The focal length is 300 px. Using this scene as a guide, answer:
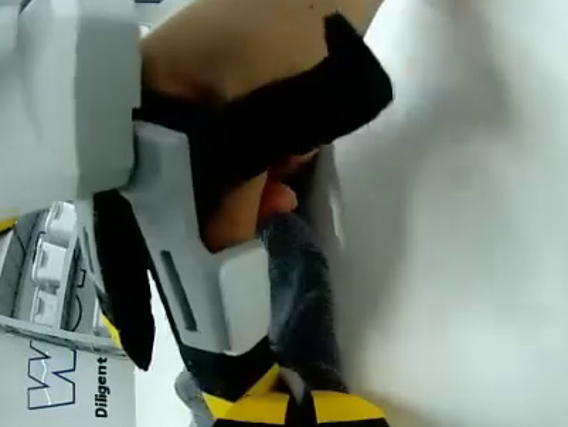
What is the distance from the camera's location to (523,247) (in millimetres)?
65

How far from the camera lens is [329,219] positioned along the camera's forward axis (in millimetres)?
148

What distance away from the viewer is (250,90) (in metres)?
0.074

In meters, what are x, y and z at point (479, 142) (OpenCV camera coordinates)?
(0.067, -0.027, 0.087)

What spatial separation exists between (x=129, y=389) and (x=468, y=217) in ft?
9.116

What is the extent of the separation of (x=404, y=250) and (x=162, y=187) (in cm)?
8.5

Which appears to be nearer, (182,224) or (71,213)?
(182,224)

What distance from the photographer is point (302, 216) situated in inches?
6.76

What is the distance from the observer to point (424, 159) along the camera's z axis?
10.7 centimetres

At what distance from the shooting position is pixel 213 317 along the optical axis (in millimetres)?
80

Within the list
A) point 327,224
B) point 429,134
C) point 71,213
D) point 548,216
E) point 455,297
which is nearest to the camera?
point 548,216

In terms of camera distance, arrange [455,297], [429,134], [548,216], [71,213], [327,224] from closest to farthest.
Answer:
[548,216] < [455,297] < [429,134] < [327,224] < [71,213]

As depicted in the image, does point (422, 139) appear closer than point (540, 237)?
No

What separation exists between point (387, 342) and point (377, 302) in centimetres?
1.6

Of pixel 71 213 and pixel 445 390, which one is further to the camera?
pixel 71 213

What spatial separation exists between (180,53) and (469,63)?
0.107 metres

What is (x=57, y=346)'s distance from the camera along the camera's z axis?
1.806 meters

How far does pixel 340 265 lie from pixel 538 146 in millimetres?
97

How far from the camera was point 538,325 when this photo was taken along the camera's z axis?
5.4cm

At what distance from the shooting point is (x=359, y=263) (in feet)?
0.404

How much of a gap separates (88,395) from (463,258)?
277.6 centimetres

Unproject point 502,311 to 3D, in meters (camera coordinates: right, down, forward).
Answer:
(0.063, 0.026, 0.066)

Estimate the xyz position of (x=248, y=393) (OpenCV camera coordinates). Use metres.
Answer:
(-0.014, 0.065, 0.094)
